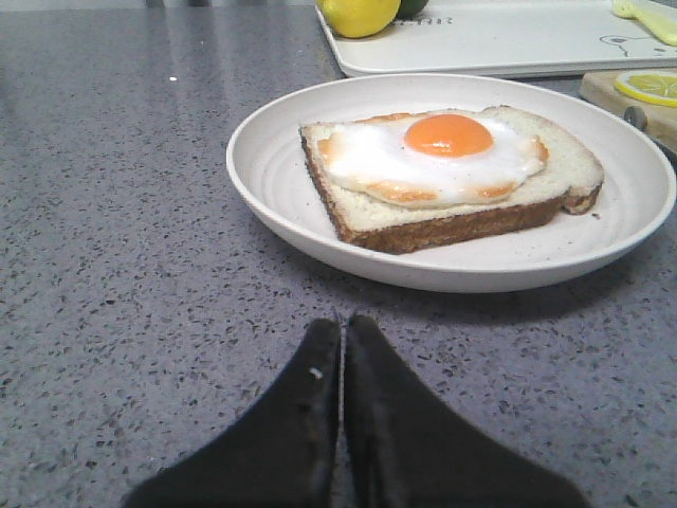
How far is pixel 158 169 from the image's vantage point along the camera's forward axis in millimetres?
284

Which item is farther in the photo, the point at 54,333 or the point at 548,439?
the point at 54,333

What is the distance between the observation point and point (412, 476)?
6.1 centimetres

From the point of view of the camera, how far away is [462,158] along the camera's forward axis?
0.24 meters

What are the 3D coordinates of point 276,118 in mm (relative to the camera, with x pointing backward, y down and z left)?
(-290, -63, 35)

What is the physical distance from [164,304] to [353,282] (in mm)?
73

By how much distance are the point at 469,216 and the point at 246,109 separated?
20.0 cm

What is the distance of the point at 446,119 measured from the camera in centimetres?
26.0

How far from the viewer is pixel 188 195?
0.26 meters

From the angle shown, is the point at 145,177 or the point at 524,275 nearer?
the point at 524,275

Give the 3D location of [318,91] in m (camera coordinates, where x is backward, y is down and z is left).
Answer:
(-0.312, -0.083, 0.012)

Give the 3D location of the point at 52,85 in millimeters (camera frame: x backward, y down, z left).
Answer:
(-398, -110, 218)

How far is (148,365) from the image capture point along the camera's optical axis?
0.17m

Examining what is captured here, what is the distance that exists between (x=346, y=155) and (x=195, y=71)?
9.34 inches

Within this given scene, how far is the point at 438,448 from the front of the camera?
67 mm

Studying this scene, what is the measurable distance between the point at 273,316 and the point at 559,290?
0.11 meters

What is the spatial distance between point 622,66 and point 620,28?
0.519ft

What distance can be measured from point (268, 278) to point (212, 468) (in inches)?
5.77

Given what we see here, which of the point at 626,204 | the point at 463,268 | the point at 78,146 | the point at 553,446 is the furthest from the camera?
the point at 78,146

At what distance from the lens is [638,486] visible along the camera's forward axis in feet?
0.45

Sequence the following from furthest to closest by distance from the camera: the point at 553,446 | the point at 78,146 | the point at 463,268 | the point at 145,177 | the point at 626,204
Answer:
the point at 78,146 > the point at 145,177 > the point at 626,204 > the point at 463,268 > the point at 553,446

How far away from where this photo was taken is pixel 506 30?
1.707 feet

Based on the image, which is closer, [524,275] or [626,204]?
[524,275]
